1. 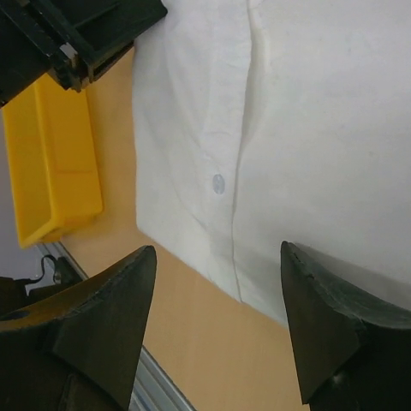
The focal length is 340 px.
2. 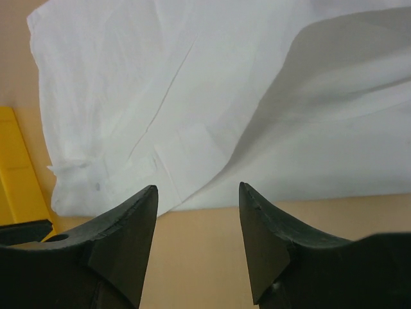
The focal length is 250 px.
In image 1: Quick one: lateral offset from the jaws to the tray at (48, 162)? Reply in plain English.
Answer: The sideways correction needed to align the end effector with the tray at (48, 162) is 196 millimeters to the left.
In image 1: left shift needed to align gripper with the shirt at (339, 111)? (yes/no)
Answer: no
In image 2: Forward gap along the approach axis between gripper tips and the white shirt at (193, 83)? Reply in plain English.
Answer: Moving straight along its axis, the tool tip reaches the level of the white shirt at (193, 83) after 139 millimeters.
